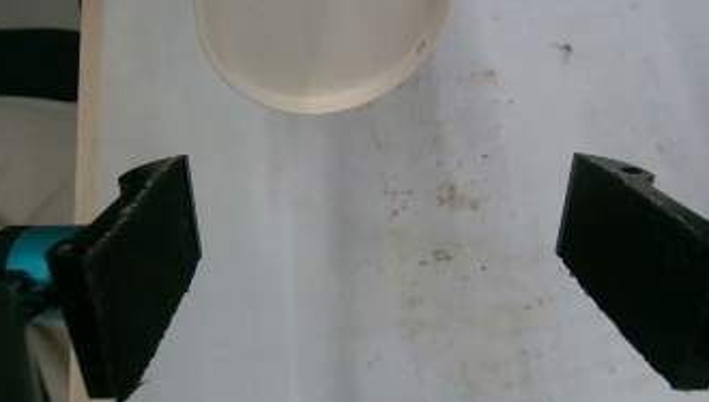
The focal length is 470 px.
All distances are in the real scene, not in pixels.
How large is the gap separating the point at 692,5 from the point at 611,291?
0.937ft

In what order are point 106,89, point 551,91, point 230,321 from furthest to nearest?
point 551,91 → point 106,89 → point 230,321

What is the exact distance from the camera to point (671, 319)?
0.08 meters

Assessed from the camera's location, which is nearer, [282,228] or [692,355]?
[692,355]

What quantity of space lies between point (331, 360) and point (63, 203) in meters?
0.27

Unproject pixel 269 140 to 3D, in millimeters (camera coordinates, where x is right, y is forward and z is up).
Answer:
(-44, 239, 31)

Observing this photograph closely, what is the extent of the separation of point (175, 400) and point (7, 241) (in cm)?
14.5

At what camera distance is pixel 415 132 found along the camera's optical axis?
0.25 m

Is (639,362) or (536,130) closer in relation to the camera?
(639,362)

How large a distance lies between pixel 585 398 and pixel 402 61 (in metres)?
0.18

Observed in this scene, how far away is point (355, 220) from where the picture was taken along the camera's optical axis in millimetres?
229

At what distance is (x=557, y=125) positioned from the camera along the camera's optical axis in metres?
0.26

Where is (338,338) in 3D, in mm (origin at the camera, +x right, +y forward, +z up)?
(-7, 211, -62)

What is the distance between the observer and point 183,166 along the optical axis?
0.10 m

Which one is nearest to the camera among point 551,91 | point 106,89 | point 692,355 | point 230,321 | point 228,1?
point 692,355

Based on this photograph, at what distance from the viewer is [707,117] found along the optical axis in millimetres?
265

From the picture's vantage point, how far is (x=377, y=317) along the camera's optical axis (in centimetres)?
21.6

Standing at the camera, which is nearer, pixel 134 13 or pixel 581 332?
pixel 581 332

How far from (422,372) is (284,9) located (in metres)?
0.17

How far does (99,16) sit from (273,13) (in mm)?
204

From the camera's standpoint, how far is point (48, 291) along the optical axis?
0.07 meters

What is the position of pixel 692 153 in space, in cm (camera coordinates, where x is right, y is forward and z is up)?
(18.3, 25.6, 2.6)

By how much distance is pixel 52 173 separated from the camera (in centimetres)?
35.5
